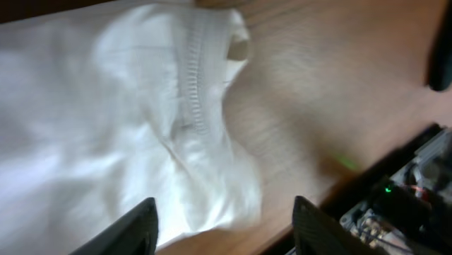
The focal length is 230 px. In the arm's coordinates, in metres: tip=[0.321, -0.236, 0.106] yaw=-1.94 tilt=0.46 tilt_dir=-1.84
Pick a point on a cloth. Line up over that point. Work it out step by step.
Cloth: at (120, 69)
Going straight down, the gripper lands at: (163, 116)
Offset right in the picture ~ -0.027 m
Offset up in the picture ~ 0.041 m
Picture right, in the arm's axes = (cos(yaw), sin(yaw)) = (cos(-1.94), sin(-1.94)) = (-0.361, -0.933)
Picture up, in the arm's axes = (-sin(yaw), cos(yaw)) = (0.933, -0.361)
Move = offset right * picture right + offset up * picture up = -0.027 * (-0.361, -0.933) + 0.041 * (0.933, -0.361) = (0.048, 0.010) m
Target = tip + move = (0.321, -0.236) + (0.048, 0.010) = (0.369, -0.226) m
Distance to move = sqrt(0.048**2 + 0.010**2) = 0.049 m
Lined up to begin with (within 0.02 m)? 0.049 >= 0.02, so no
